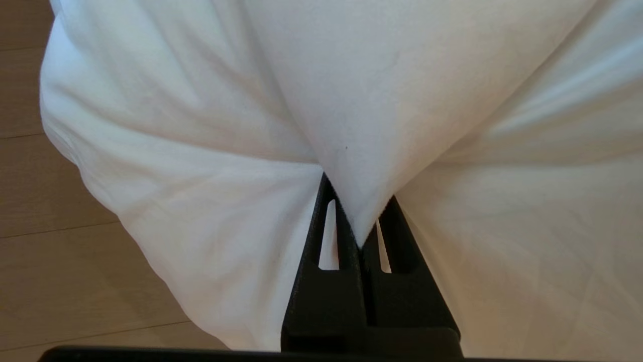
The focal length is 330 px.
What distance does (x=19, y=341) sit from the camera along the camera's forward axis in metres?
0.583

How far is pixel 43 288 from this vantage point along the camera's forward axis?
58.8 cm

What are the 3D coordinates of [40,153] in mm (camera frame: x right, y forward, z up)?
(-521, 600, 59)

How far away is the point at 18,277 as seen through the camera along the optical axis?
1.916 feet

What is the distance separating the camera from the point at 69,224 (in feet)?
1.957

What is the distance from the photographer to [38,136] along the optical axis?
600 mm

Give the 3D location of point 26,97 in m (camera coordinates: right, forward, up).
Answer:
(-0.556, 0.611, 0.165)

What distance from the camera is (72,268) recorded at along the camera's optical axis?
1.946 ft

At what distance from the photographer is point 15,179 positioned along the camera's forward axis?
1.945 feet

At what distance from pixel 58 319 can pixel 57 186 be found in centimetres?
24.1

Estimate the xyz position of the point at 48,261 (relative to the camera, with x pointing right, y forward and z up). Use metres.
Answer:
(-0.498, 0.590, -0.139)

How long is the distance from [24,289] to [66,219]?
0.467 feet

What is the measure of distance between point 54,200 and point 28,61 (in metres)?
0.273

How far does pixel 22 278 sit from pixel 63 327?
0.371 ft

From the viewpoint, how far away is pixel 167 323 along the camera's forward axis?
1.968ft

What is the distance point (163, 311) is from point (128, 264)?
0.353ft

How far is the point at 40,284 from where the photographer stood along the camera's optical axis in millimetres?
587
